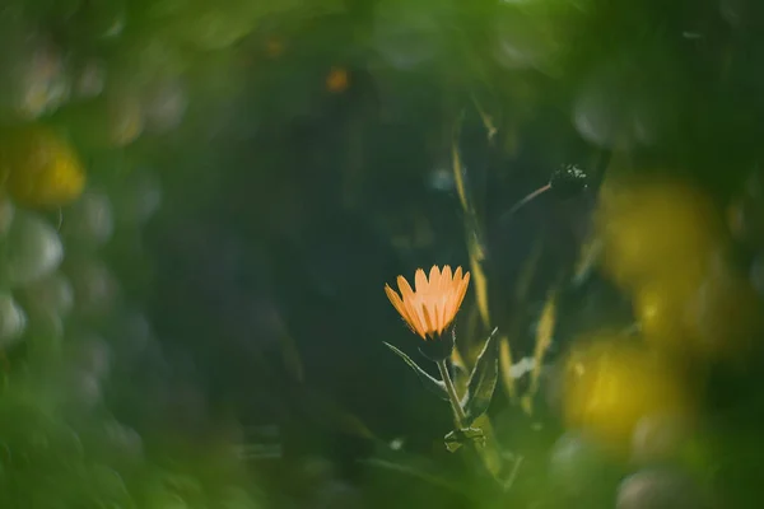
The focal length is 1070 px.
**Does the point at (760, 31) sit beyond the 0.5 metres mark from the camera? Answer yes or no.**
no

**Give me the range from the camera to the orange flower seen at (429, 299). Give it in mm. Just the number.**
382

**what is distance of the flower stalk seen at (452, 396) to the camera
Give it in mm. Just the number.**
383

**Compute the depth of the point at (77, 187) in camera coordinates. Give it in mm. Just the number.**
397

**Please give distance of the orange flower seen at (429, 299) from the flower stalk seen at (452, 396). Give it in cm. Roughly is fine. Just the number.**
4

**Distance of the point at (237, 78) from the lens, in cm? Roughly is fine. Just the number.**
39

